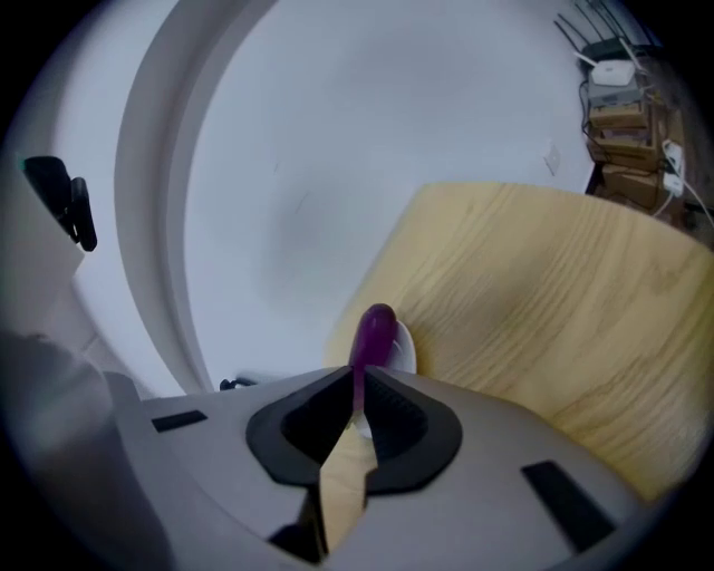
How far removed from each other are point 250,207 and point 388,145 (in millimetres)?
378

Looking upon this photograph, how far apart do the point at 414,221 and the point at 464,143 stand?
27.5 cm

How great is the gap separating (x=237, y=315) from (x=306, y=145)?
0.623 metres

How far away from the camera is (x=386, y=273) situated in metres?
0.361

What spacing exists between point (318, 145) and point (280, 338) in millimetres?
666

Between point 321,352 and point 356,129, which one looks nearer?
point 356,129

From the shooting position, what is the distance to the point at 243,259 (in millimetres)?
456

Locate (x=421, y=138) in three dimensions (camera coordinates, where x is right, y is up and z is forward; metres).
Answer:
(0.146, 0.338, 0.307)

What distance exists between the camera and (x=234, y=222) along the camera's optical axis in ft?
1.302

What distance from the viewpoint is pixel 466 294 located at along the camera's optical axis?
143 millimetres

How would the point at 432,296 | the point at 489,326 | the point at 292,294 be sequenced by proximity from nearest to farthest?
1. the point at 489,326
2. the point at 432,296
3. the point at 292,294

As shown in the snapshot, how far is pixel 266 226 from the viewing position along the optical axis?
409mm

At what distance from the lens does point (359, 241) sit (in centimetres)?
43.8

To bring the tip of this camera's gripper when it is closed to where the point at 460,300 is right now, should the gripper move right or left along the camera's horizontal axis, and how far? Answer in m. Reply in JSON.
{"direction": "right", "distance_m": 0.106}

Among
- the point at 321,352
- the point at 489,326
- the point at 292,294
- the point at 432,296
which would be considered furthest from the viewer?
the point at 321,352

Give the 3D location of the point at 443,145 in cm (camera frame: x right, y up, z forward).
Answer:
(20.5, 33.4, 31.3)

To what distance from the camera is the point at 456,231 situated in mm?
188

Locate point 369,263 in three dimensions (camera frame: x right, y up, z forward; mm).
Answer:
(32, 57, 472)

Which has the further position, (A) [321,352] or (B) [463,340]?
(A) [321,352]

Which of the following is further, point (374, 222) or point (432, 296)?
point (374, 222)

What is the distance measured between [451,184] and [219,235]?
600 mm

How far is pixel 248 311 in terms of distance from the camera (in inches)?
22.16

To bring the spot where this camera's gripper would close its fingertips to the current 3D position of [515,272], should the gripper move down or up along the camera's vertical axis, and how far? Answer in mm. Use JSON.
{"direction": "up", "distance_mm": 62}

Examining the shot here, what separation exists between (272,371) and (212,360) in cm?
41.7

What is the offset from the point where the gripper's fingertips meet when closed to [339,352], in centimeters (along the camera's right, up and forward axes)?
(-4.7, -14.8, 36.0)

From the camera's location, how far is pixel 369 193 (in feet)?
1.233

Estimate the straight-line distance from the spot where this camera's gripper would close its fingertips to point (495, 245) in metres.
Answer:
0.160
